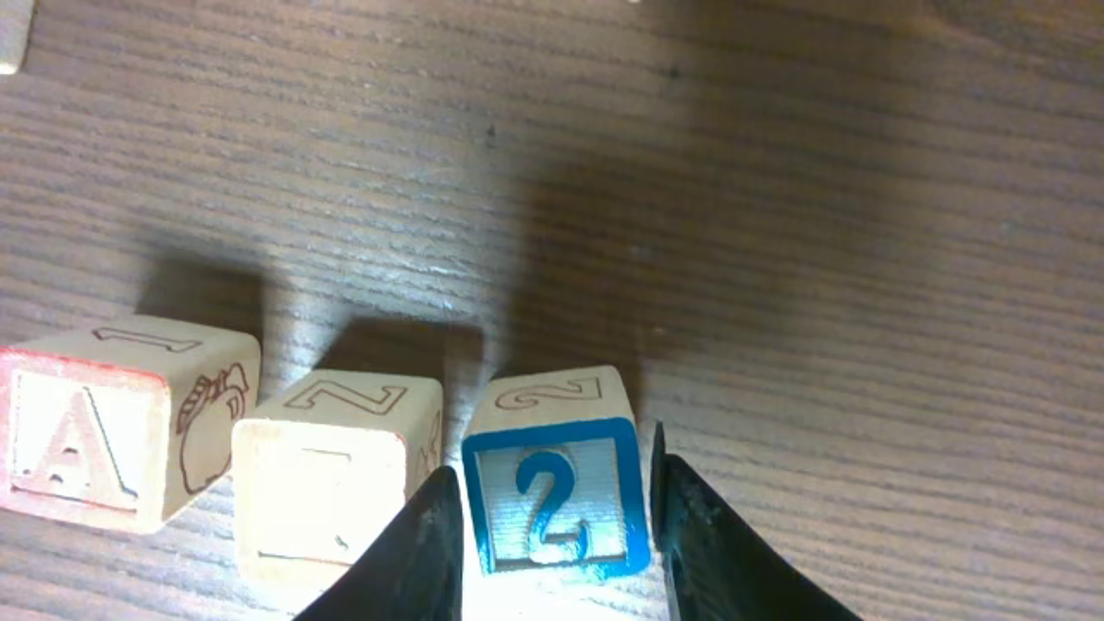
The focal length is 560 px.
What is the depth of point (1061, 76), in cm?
10.9
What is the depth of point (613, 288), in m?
0.118
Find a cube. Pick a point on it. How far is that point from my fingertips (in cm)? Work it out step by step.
Where the fingertips would meet: at (545, 513), depth ~ 9.5 cm
Cube: at (549, 451), depth ~ 9.3 cm
Ahead = object depth - fingertip depth = 9.3 - 9.5 = -0.2 cm
Right of the fingertips ~ 0.1 cm
Down from the fingertips ~ -1.1 cm
Straight-line distance = sqrt(ahead**2 + right**2 + down**2) = sqrt((-0.2)**2 + 0.1**2 + (-1.1)**2) = 1.1 cm
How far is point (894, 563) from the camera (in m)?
0.127
